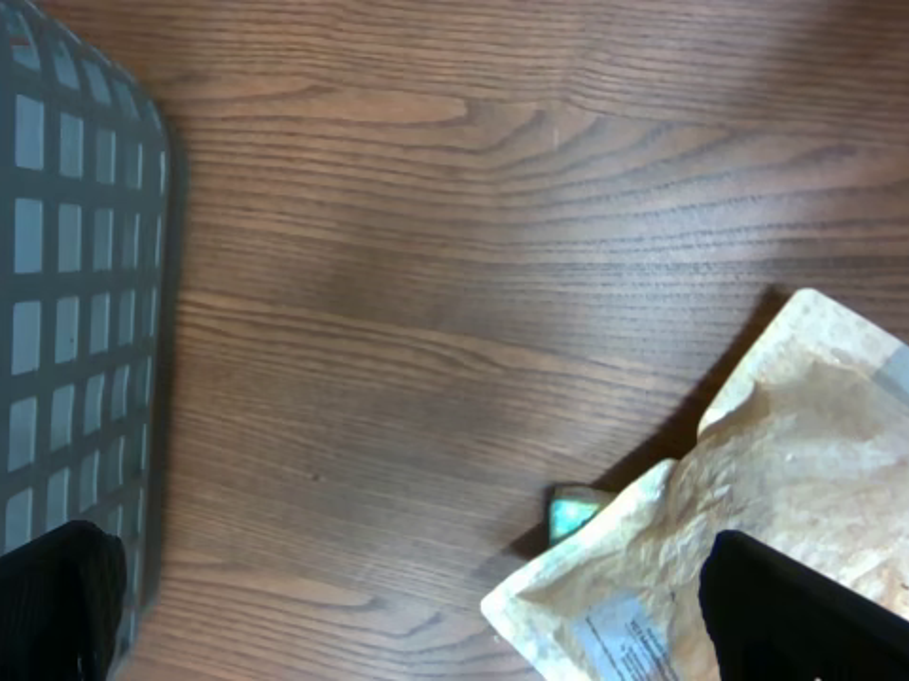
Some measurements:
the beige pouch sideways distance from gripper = 167 mm right
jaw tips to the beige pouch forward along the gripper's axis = 121 mm
